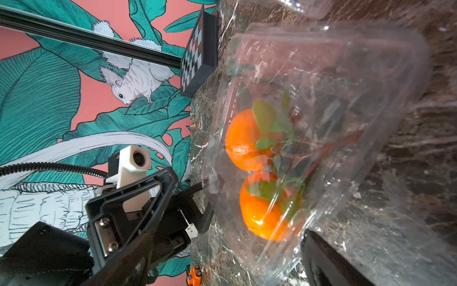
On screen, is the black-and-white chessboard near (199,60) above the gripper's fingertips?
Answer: Yes.
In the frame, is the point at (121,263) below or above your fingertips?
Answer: The point at (121,263) appears below the fingertips in the frame.
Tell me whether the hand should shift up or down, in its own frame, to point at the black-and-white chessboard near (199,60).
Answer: Move up.
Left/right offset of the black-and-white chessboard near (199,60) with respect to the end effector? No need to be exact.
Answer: From here, 7cm left.
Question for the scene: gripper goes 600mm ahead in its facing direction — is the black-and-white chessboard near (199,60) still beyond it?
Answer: no
